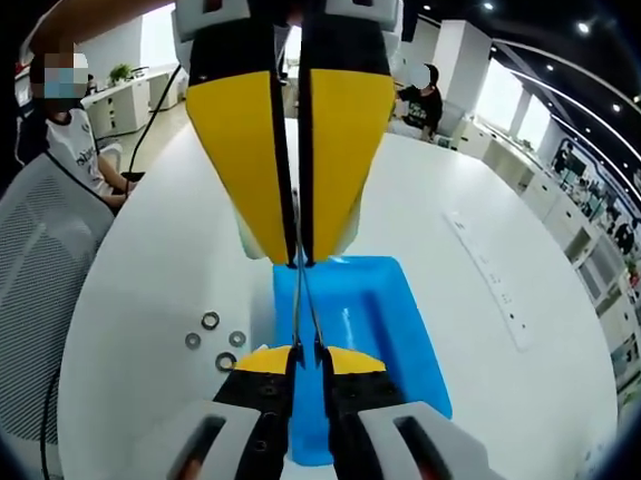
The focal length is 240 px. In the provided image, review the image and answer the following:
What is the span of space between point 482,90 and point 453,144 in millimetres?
2690

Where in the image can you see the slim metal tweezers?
[297,305]

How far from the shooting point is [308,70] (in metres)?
0.045

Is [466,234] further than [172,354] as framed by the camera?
Yes

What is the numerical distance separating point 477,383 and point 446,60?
449.7cm

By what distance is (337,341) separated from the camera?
0.683 ft

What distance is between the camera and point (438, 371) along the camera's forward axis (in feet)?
0.481

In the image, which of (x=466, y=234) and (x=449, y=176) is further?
(x=449, y=176)

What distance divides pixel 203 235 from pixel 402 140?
2.289 feet

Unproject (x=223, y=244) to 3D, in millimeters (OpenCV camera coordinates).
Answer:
(-117, 5, 269)

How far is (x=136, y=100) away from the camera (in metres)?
1.994

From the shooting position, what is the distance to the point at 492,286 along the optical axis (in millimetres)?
300

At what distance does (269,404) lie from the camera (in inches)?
2.41

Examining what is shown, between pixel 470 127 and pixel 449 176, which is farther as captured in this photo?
pixel 470 127

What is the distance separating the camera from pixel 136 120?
7.034 feet

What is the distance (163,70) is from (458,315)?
4.707 m

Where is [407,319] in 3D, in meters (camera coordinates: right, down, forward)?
(0.079, 0.071, 0.196)

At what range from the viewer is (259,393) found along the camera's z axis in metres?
0.066
